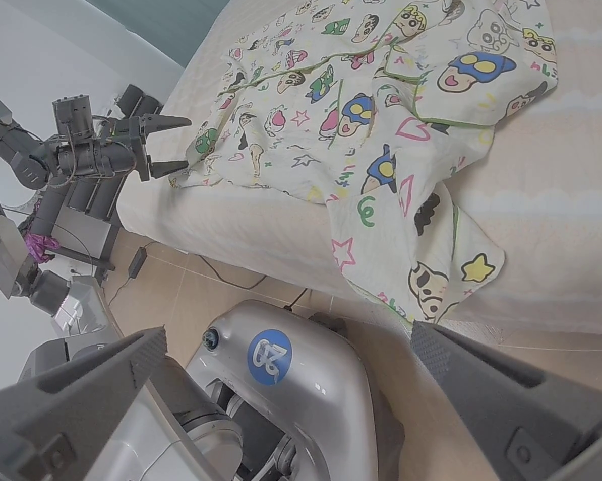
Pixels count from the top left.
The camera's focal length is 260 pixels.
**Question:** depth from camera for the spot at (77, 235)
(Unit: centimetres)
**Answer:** 179.3 centimetres.

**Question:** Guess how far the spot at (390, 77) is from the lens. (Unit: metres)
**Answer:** 0.206 metres.

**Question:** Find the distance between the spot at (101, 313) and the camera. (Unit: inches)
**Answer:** 14.8 inches.

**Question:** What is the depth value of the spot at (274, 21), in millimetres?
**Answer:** 445 millimetres.

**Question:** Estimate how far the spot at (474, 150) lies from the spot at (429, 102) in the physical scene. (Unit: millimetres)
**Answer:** 47 millimetres.

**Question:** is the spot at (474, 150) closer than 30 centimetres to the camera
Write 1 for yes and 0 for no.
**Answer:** 1

